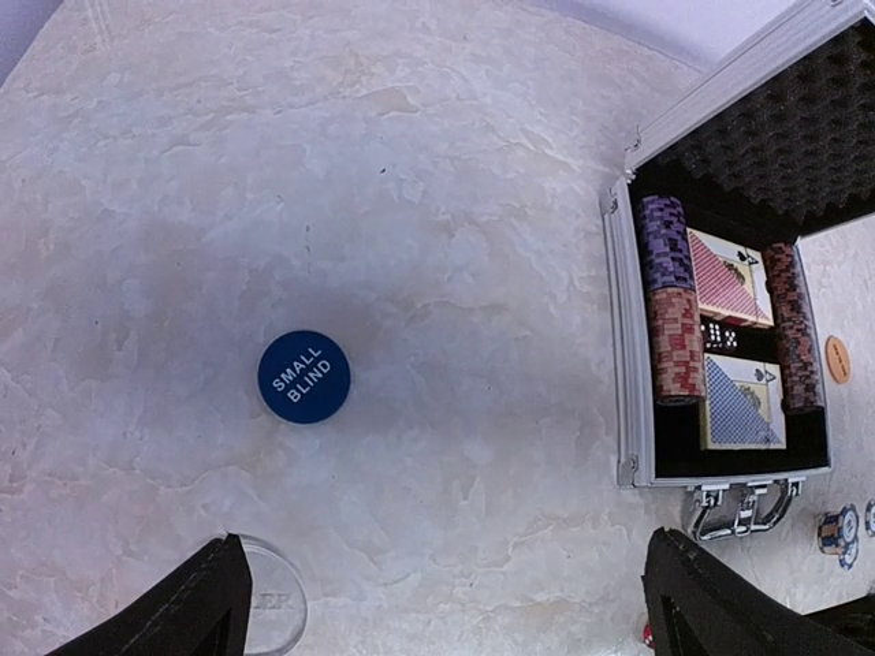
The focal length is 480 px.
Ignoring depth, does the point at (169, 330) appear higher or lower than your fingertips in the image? higher
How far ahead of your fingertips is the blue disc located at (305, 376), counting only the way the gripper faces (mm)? 144
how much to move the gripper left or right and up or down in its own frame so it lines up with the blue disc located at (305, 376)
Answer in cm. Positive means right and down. [-6.9, 4.1]
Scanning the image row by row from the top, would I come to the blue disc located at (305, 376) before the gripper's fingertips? yes
